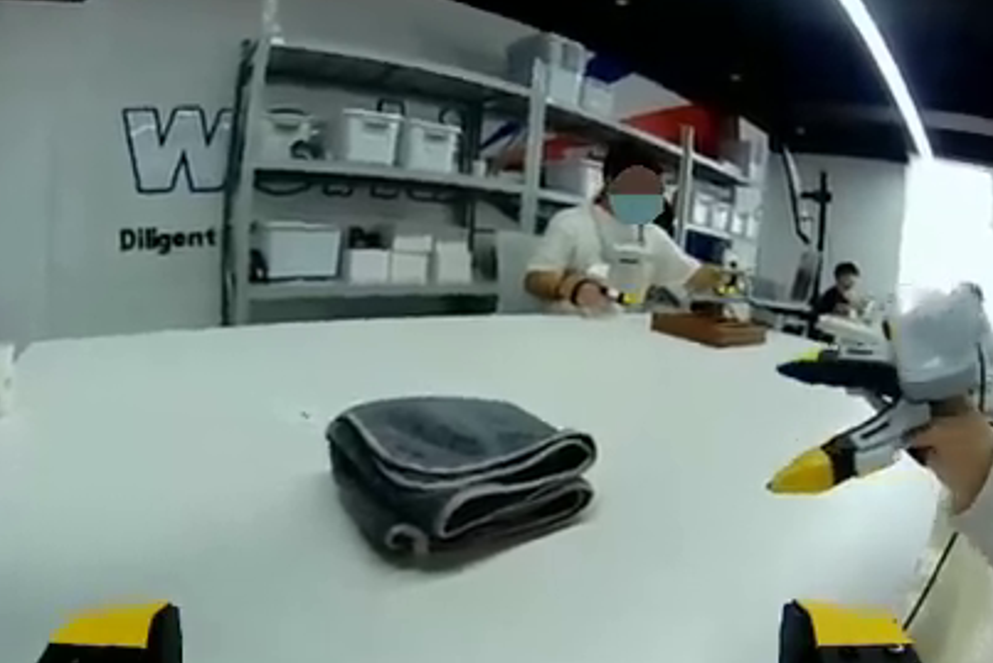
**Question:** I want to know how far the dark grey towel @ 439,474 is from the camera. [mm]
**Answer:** Somewhere near 367mm.

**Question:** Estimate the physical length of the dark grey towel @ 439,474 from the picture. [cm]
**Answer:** I'd say 21.1cm.

